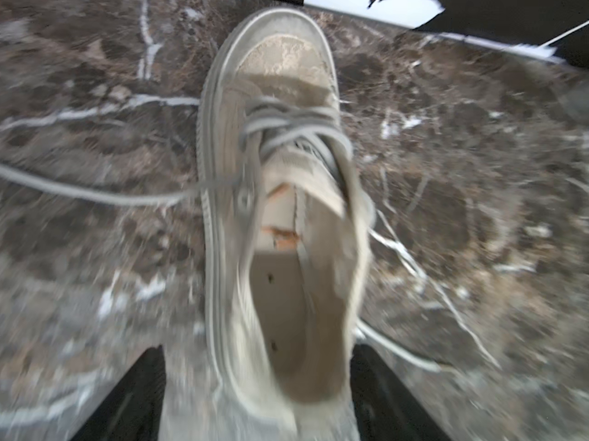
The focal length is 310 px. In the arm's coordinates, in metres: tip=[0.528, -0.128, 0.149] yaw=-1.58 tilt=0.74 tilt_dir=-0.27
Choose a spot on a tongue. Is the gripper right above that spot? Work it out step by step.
Tongue: at (293, 165)
Spot straight below the gripper: (223, 320)
Gap right in the picture ≈ 0.025 m
Gap up in the picture ≈ 0.068 m
Picture right, in the arm's axes = (cos(yaw), sin(yaw)) = (cos(-1.58), sin(-1.58)) = (-0.009, -1.000)
Picture up, in the arm's axes = (-sin(yaw), cos(yaw)) = (1.000, -0.009)
Move = gap right * picture right + gap up * picture up = 0.025 * (-0.009, -1.000) + 0.068 * (1.000, -0.009) = (0.068, -0.026) m
Goal = tip + move = (0.528, -0.128) + (0.068, -0.026) = (0.596, -0.154) m
Distance to move = sqrt(0.068^2 + (-0.026)^2) = 0.073 m
Lined up (within 0.02 m)? 0.073 >= 0.02, so no
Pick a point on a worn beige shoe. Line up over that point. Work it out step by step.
Worn beige shoe: at (289, 222)
Spot straight below the gripper: (223, 320)
Gap right in the picture ≈ 0.051 m
Gap up in the picture ≈ 0.052 m
Picture right, in the arm's axes = (cos(yaw), sin(yaw)) = (cos(-1.58), sin(-1.58)) = (-0.009, -1.000)
Picture up, in the arm's axes = (-sin(yaw), cos(yaw)) = (1.000, -0.009)
Move = gap right * picture right + gap up * picture up = 0.051 * (-0.009, -1.000) + 0.052 * (1.000, -0.009) = (0.052, -0.051) m
Goal = tip + move = (0.528, -0.128) + (0.052, -0.051) = (0.580, -0.179) m
Distance to move = sqrt(0.052^2 + (-0.051)^2) = 0.073 m
Lined up already (within 0.02 m)? 0.073 >= 0.02, so no
